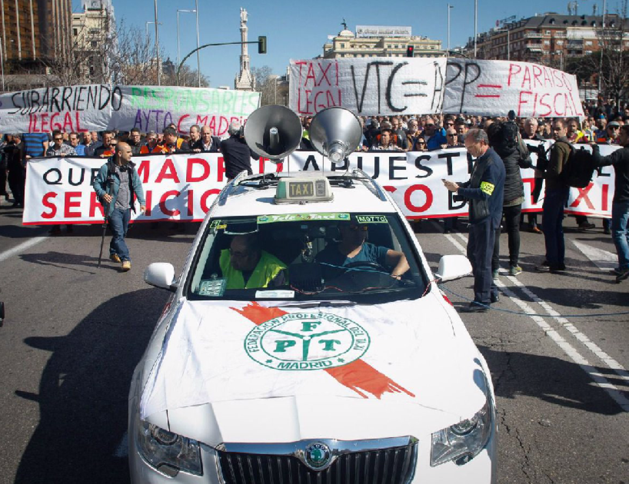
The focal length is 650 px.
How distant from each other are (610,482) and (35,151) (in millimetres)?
14776

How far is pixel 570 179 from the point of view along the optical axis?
8.25 meters

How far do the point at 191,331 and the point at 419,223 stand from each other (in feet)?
30.7

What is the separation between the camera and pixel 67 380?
5219mm

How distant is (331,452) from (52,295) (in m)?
6.17

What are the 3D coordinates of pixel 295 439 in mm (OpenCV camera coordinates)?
(-80, 814, 2670)

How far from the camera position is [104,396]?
4875 mm

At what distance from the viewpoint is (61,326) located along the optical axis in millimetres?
6625

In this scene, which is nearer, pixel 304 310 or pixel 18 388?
pixel 304 310

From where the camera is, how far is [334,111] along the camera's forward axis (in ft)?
20.1

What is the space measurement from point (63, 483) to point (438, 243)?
775cm

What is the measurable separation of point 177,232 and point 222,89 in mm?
5329

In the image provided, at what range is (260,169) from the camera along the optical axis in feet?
38.2

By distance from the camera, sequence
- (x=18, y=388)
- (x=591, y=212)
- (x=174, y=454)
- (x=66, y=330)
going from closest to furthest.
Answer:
(x=174, y=454) → (x=18, y=388) → (x=66, y=330) → (x=591, y=212)

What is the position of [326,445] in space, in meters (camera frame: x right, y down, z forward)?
(0.05, 0.84, 2.66)

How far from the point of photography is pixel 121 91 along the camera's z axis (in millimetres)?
15406

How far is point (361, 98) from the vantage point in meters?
12.7

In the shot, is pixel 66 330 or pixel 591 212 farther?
pixel 591 212

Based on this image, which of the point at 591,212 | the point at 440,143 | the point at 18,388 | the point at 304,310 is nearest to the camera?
the point at 304,310

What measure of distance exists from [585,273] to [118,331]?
6.03m

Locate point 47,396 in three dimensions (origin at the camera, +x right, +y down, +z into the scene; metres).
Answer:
(-2.03, 1.18, 4.92)

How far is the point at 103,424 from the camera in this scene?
4438 millimetres

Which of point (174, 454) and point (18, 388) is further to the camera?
point (18, 388)
